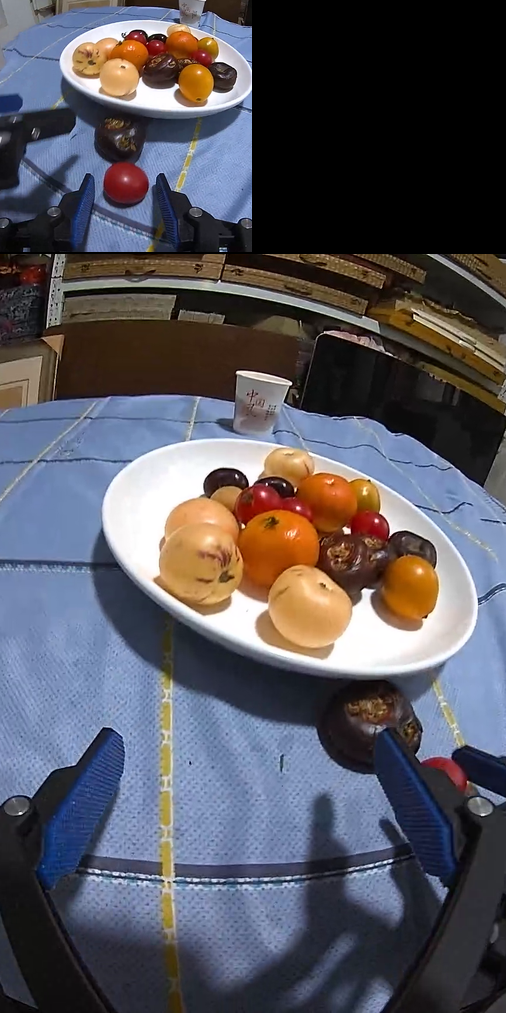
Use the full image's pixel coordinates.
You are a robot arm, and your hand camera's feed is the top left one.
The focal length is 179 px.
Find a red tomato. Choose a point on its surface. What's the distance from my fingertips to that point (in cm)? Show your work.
Where the fingertips would meet: pixel (127, 182), depth ≈ 12.9 cm
Red tomato: pixel (126, 182), depth ≈ 11.4 cm
Forward = object depth - fingertip depth = 11.4 - 12.9 = -1.5 cm
Right of the fingertips ≈ -0.1 cm
Down from the fingertips ≈ -0.4 cm
Total distance = sqrt(forward^2 + right^2 + down^2) = sqrt((-1.5)^2 + (-0.1)^2 + (-0.4)^2) = 1.6 cm
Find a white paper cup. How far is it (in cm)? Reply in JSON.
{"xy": [191, 8], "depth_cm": 33.9}
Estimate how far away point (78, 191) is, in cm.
9.6
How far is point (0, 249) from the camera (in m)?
0.046
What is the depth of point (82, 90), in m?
0.152
